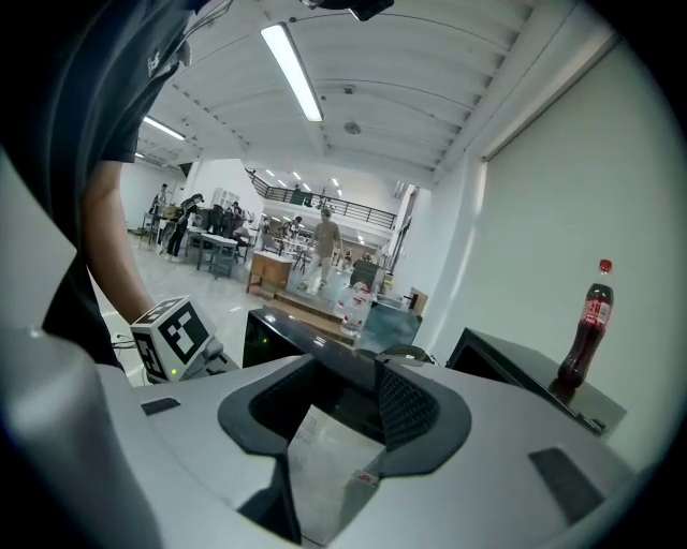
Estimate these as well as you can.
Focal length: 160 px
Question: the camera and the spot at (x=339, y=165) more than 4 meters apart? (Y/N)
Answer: N

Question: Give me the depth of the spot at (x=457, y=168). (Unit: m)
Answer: About 1.40 meters

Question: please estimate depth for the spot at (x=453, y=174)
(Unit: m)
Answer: About 1.51 meters

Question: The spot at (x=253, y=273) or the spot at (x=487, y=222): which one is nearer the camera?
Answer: The spot at (x=487, y=222)

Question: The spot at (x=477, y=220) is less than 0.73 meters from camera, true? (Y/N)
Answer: N

